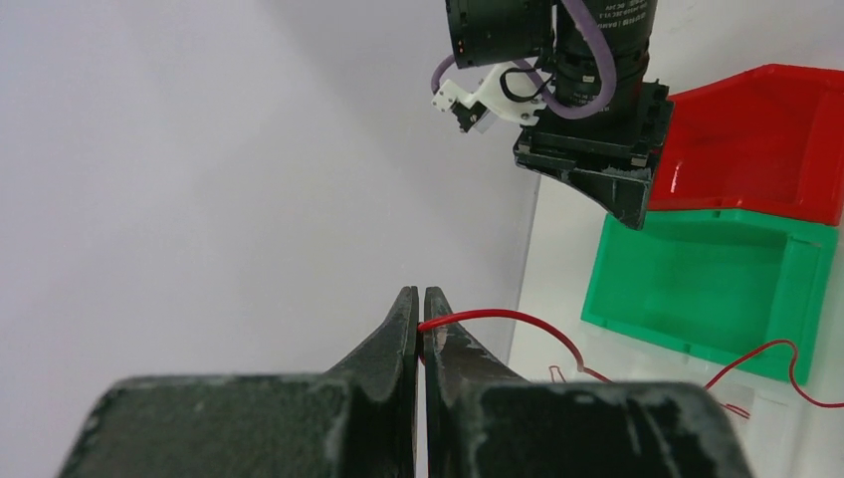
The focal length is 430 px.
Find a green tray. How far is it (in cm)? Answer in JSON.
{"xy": [708, 286], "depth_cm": 41.8}
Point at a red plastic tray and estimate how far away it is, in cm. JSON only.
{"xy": [754, 144], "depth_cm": 41.1}
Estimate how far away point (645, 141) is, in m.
0.298
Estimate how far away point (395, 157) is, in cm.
66.8
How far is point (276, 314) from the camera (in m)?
0.582
